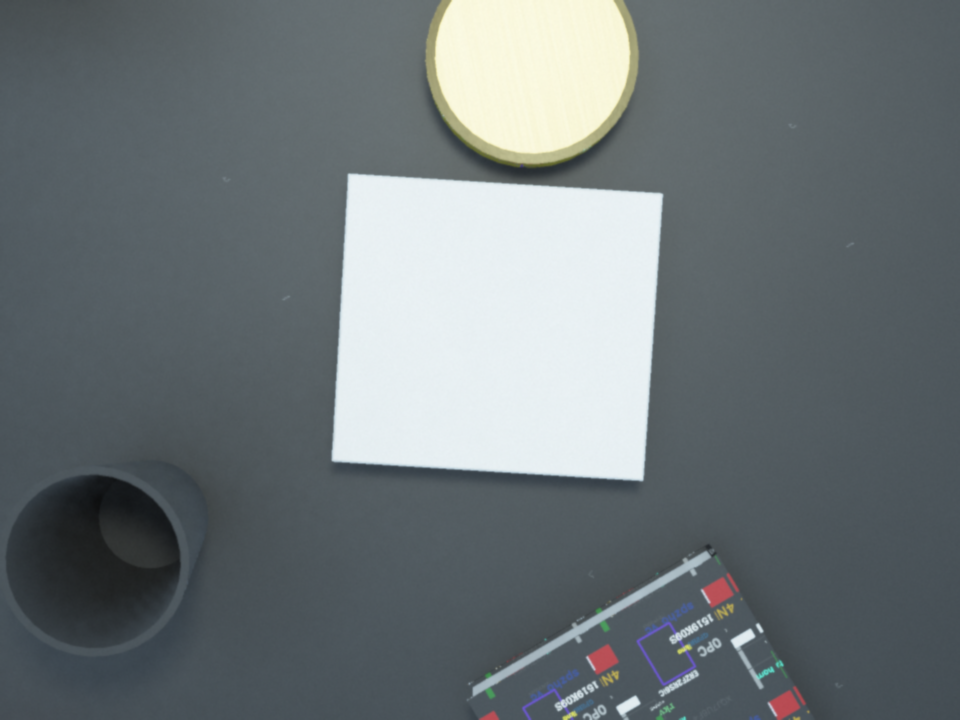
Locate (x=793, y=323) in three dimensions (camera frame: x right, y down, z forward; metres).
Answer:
(0.132, -0.015, 0.718)

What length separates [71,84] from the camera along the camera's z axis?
28.05 inches

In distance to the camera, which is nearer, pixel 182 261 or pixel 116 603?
pixel 116 603

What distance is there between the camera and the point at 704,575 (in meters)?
0.70

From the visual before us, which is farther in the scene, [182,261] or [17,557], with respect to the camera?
[182,261]

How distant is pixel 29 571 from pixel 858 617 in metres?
0.34

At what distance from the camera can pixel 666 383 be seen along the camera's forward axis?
0.72 meters

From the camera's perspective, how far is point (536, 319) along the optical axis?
0.69 meters

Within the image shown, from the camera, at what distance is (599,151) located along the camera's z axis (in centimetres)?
71.4

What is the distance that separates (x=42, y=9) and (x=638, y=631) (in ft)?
1.17

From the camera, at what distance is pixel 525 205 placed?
68.6 cm

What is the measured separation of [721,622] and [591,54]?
23.6 cm

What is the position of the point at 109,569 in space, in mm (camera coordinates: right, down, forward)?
(-153, 86, 702)

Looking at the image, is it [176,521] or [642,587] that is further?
[642,587]

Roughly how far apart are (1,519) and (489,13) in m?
0.29

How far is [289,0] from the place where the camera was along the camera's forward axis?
27.97 inches

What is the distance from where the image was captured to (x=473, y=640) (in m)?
0.73
